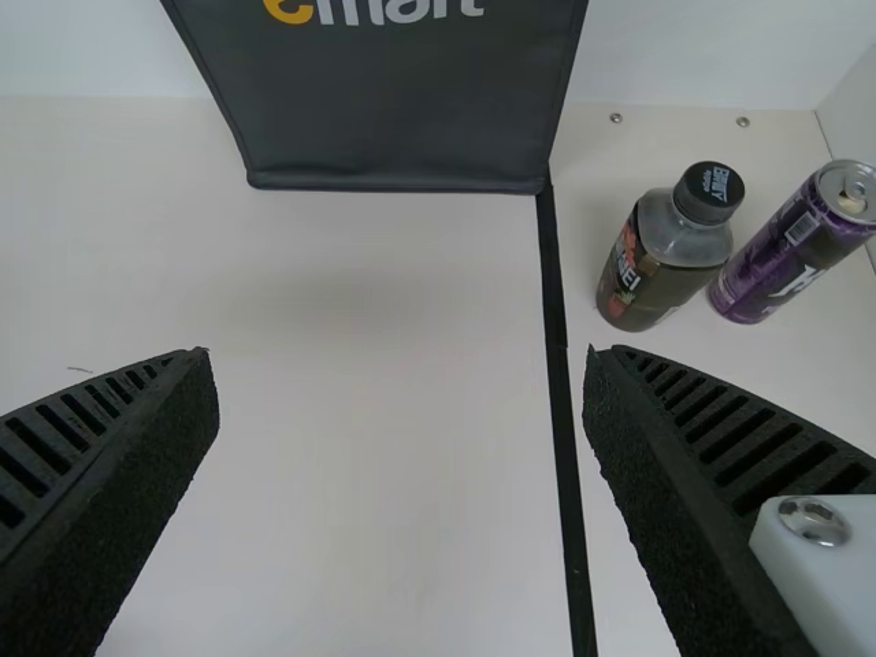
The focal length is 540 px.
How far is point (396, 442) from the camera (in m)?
0.436
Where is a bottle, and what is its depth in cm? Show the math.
Pixel: (674, 245)
Endpoints: (626, 222), (717, 271)
Size in the image = √((717 − 626)² + (271 − 222)²) = 103 px
Physical size ≈ 7.3 cm
Distance = focal length × physical size ÷ size in the image = 540 × 7.3 ÷ 103 = 38.3 cm
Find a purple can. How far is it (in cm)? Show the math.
Pixel: (828, 218)
Endpoints: (774, 215), (823, 271)
Size in the image = √((823 − 774)² + (271 − 215)²) = 74 px
Physical size ≈ 5.4 cm
Distance = focal length × physical size ÷ size in the image = 540 × 5.4 ÷ 74 = 39.4 cm
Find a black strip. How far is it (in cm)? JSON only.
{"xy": [549, 245], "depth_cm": 52.2}
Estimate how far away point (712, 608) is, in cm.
6.4
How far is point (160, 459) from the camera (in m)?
0.089
